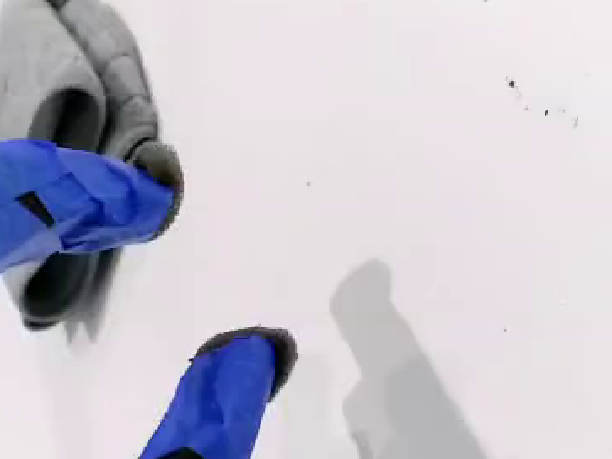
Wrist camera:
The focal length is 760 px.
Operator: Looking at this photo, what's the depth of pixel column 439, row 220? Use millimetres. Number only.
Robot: 154
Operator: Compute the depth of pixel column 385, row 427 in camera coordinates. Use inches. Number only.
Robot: 6.2
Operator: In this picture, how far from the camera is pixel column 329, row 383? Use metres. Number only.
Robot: 0.177
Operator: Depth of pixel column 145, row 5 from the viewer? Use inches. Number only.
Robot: 12.8
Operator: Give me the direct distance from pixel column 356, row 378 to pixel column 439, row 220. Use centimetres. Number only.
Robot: 4.1
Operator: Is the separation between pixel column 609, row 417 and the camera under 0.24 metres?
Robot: Yes.
